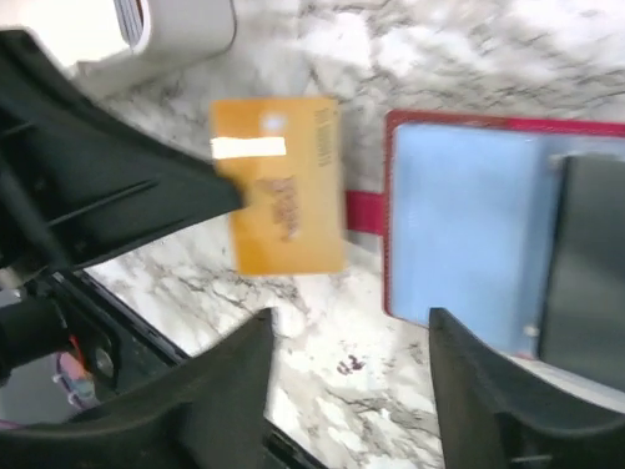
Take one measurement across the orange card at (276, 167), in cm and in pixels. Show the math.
Real span ≈ 8.3 cm
Edge pixels: (273, 98), (282, 275)
Apparent span = √((282 - 273)² + (275 - 98)²) = 177 px
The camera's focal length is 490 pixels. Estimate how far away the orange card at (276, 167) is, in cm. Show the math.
Depth = focal length · real span / apparent span = 490 · 8.3 / 177 = 23.0 cm
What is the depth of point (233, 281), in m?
0.33
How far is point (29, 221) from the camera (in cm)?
20.0
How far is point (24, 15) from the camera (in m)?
0.38
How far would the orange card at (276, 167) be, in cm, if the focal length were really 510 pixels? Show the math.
Depth = focal length · real span / apparent span = 510 · 8.3 / 177 = 23.9 cm
